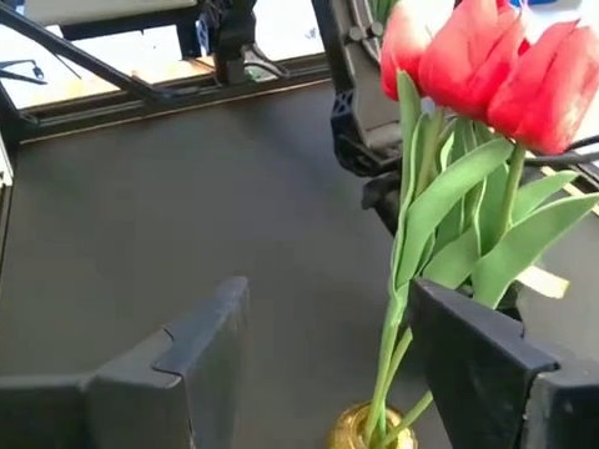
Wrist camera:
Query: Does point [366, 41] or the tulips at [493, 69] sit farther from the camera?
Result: Point [366, 41], by depth.
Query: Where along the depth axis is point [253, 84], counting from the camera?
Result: Roughly 0.729 meters.
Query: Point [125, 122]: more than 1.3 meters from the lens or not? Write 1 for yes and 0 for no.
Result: 0
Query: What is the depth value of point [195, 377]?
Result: 0.063 meters from the camera.
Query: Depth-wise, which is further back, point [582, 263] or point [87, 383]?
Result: The more distant is point [582, 263].
